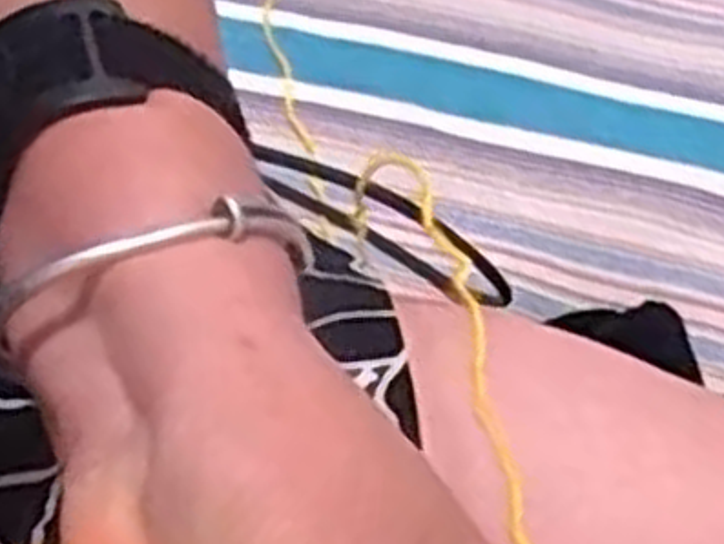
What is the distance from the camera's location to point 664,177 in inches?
21.55

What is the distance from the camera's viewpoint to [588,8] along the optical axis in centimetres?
61.0

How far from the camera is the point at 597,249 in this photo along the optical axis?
53.5cm

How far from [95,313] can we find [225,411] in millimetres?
44

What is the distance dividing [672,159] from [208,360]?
1.217ft

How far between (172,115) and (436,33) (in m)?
0.35

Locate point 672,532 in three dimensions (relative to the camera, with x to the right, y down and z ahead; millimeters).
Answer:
(87, 73, 367)

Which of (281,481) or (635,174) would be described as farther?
(635,174)

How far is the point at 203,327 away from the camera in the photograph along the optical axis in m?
0.22

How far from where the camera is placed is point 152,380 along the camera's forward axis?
0.22 metres

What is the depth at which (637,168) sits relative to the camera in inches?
21.70

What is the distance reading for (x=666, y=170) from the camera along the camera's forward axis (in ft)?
1.80

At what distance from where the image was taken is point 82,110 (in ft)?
0.86

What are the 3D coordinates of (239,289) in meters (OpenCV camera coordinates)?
(-0.022, 0.003, 0.234)

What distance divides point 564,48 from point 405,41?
0.07m

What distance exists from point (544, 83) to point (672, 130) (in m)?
0.06

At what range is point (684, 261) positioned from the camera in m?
0.52

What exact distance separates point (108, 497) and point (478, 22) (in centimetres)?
42.3

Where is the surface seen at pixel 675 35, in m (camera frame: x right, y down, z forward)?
(0.145, -0.109, 0.596)
